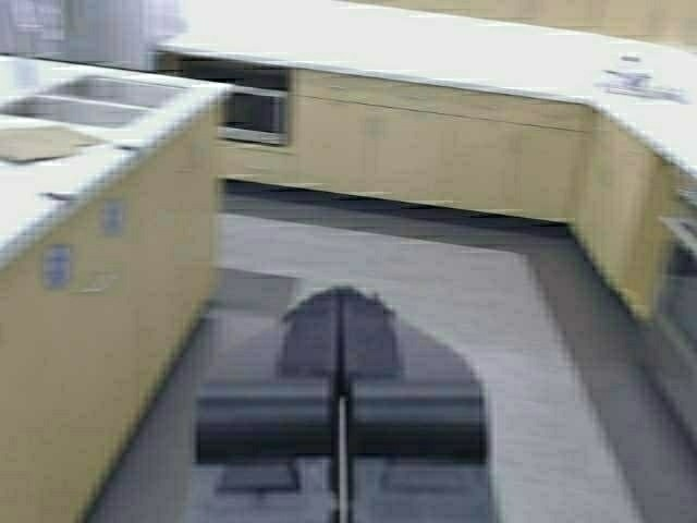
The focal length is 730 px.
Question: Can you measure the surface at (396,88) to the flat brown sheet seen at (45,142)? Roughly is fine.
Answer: That's roughly 2.2 m.

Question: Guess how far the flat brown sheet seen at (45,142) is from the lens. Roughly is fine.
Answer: I'd estimate 1.6 m.

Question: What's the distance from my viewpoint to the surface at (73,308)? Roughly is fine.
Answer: Depth: 1.5 m.

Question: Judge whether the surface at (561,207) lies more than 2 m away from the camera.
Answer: yes

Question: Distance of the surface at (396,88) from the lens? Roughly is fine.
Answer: I'd estimate 3.5 m.

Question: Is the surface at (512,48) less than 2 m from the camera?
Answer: no

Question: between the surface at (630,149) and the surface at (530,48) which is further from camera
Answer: Farther: the surface at (530,48)

